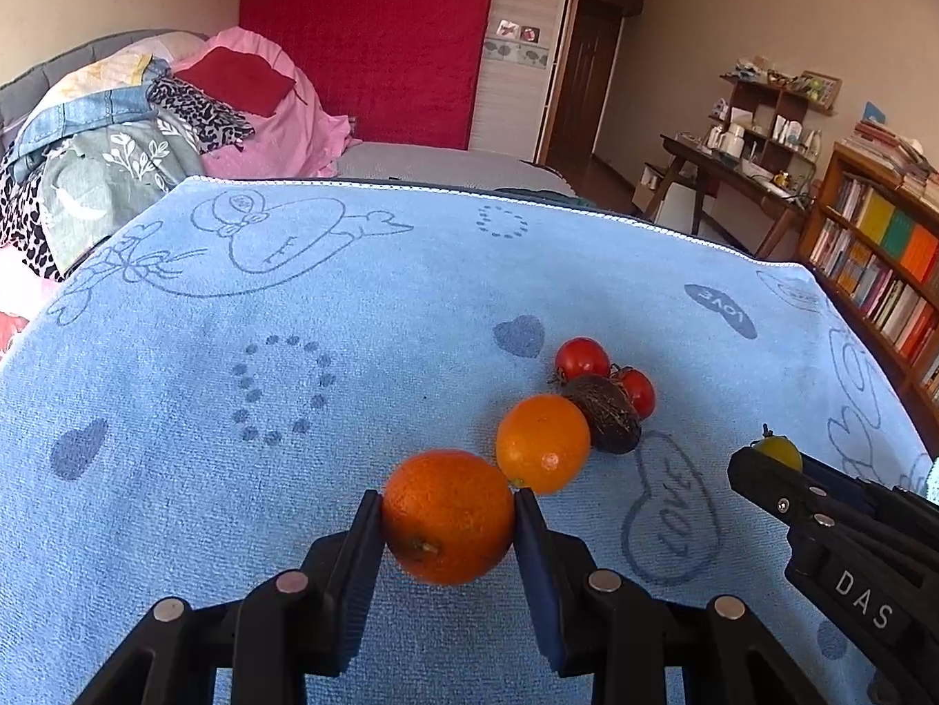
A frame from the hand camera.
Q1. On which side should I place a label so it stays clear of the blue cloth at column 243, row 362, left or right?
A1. right

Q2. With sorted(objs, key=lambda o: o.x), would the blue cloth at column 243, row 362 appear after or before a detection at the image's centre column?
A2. before

